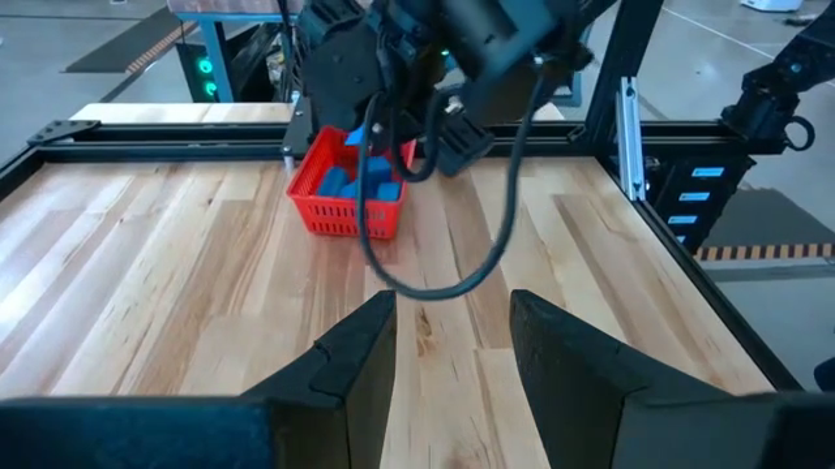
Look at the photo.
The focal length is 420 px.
Q1. Report fingertip-to-blue block seen at (334, 180) range.
A) 215 millimetres B) 389 millimetres
A1. B

